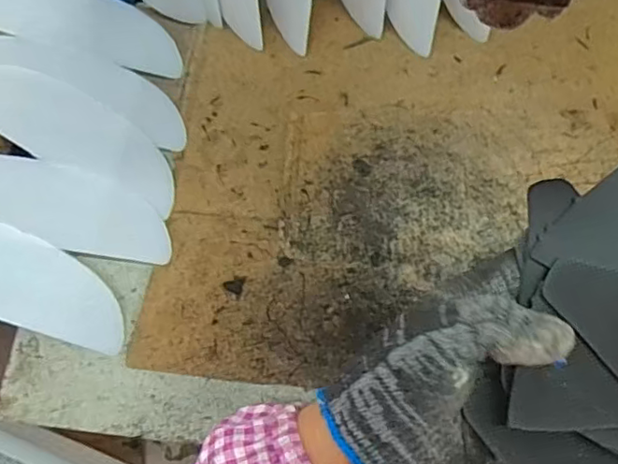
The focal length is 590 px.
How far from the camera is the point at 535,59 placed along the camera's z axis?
1.663 ft

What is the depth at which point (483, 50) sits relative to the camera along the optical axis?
516 millimetres

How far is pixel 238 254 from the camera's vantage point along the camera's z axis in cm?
47.9

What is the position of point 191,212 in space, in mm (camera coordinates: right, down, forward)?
(-96, -15, 502)

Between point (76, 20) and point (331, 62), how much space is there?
0.733 ft

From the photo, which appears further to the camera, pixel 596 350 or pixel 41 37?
pixel 41 37

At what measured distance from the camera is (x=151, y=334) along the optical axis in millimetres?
461

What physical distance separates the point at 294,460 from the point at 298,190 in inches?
10.53

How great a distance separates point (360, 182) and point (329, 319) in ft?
0.38

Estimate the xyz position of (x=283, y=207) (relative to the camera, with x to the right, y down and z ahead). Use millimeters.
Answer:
(-19, -20, 482)

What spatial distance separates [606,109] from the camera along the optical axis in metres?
0.48

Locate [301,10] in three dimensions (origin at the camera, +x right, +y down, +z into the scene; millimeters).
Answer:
(-5, -192, 525)

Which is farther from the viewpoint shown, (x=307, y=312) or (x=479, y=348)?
(x=307, y=312)

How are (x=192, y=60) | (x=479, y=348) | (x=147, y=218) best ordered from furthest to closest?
(x=192, y=60) > (x=147, y=218) > (x=479, y=348)

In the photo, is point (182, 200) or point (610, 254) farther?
point (182, 200)

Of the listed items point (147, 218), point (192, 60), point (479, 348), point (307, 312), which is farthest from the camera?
point (192, 60)

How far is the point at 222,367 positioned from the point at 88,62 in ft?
0.94

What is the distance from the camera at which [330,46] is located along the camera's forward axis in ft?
1.76

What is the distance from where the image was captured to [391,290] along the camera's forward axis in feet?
1.47

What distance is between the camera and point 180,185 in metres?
0.51

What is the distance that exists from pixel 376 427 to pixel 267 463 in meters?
0.05

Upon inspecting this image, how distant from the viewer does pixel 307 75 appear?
1.746ft

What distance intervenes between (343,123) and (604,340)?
0.31 metres
